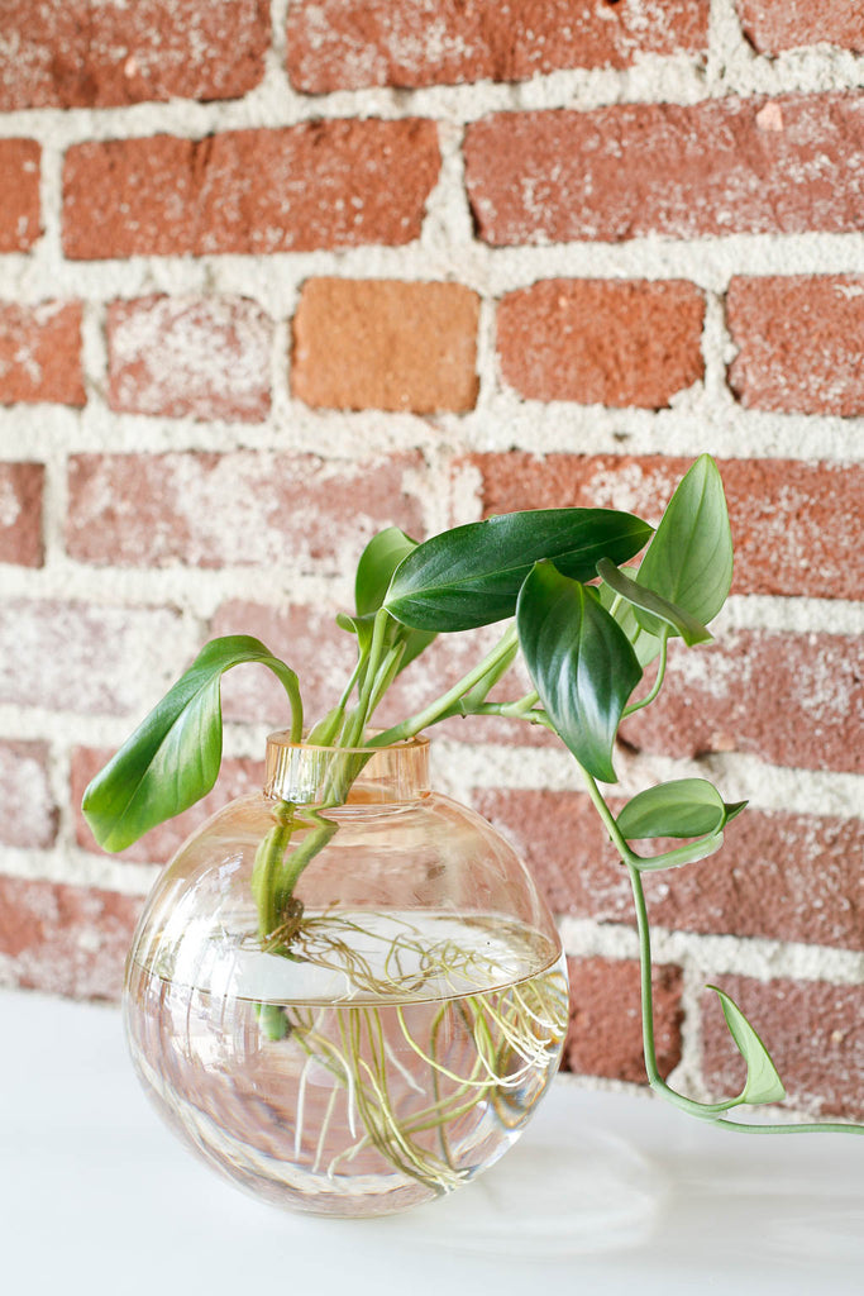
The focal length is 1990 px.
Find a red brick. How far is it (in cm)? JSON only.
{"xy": [251, 190], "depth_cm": 96.1}
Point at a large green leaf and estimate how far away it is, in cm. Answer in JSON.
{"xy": [504, 562], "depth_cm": 71.8}
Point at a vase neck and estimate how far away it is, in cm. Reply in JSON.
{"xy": [345, 772], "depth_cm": 76.6}
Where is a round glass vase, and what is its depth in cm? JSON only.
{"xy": [344, 986], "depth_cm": 73.8}
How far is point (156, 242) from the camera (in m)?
0.984
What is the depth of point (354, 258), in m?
0.945
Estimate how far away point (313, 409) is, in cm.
96.2
